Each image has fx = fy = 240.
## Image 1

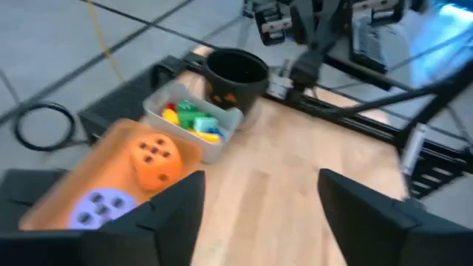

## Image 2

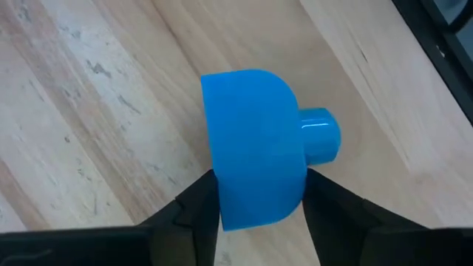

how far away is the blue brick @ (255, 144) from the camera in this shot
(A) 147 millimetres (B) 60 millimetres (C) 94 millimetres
C
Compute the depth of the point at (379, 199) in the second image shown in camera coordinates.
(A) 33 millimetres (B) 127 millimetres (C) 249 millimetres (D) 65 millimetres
B
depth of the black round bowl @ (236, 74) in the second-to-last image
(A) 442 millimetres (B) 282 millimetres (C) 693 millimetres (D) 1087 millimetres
C
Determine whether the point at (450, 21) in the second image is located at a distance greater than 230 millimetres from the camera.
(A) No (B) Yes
A
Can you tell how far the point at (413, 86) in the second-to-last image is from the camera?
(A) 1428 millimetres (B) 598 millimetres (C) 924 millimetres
C
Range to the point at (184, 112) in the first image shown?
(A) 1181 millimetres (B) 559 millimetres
B
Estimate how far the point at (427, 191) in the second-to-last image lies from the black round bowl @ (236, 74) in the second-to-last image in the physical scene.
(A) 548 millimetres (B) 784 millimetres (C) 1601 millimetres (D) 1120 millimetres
B
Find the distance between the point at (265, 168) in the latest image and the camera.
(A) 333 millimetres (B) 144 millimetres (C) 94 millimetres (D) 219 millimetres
C
